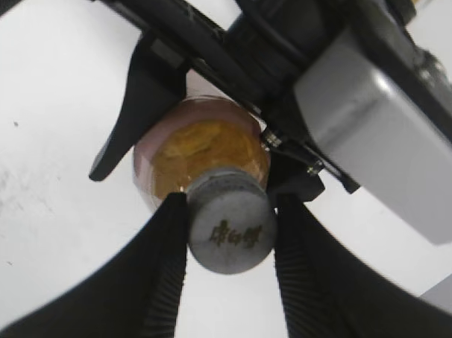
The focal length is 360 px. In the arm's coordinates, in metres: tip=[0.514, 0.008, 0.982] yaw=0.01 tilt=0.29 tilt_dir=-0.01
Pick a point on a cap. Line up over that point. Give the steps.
Cap: pixel (231, 230)
Going straight down, the gripper lands at: (233, 222)
Offset right in the picture ≈ -0.002 m
Offset up in the picture ≈ 0.002 m
Picture right, in the arm's axes = (cos(yaw), sin(yaw)) = (cos(0.01), sin(0.01)) = (1.000, 0.010)
Picture up, in the arm's axes = (-sin(yaw), cos(yaw)) = (-0.010, 1.000)
Move = offset right × picture right + offset up × picture up = -0.002 × (1.000, 0.010) + 0.002 × (-0.010, 1.000) = (-0.002, 0.002) m
Target = tip + move = (0.514, 0.008) + (-0.002, 0.002) = (0.512, 0.010) m
Length of the move = √((-0.002)² + 0.002²) = 0.003 m
Lined up before the move (within 0.02 m)? 0.003 < 0.02, so yes
